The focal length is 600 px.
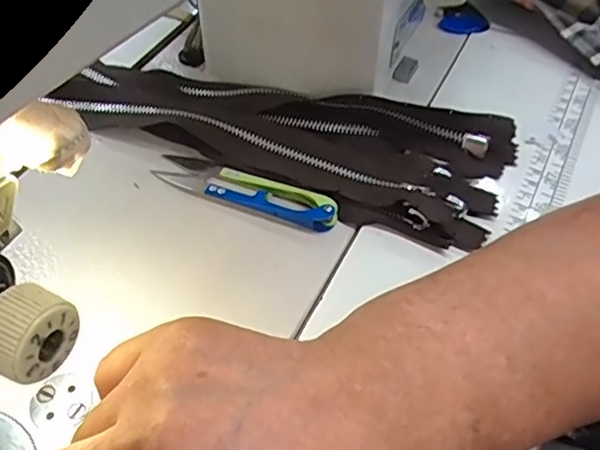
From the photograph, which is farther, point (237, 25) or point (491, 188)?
point (237, 25)

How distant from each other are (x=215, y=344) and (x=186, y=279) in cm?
10.3

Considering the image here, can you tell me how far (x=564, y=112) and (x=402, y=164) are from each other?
11.5cm

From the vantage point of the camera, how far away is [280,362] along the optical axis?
0.197m

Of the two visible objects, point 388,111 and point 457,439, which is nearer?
point 457,439

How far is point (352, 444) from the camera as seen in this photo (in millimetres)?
184

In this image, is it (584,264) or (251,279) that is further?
(251,279)

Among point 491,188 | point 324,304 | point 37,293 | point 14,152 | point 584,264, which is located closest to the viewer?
point 37,293

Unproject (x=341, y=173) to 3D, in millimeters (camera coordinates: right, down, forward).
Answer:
(23, -28, 321)

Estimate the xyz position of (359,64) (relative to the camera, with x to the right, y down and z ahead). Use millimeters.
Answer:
(34, -91, 339)

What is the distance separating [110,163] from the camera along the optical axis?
0.332m

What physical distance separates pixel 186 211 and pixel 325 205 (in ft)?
0.239

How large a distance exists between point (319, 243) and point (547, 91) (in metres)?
0.194

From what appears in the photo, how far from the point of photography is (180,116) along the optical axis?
1.099 ft

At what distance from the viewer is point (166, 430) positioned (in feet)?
0.549

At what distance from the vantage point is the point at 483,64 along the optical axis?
0.398 metres

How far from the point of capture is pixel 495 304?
8.31 inches

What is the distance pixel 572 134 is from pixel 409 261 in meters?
0.140

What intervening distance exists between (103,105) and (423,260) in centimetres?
20.7

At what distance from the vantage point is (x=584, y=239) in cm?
22.8

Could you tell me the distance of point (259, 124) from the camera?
0.337 meters

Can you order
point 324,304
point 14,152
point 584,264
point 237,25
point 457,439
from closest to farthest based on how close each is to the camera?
point 14,152
point 457,439
point 584,264
point 324,304
point 237,25

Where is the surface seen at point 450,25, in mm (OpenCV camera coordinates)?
(108, -143, 427)
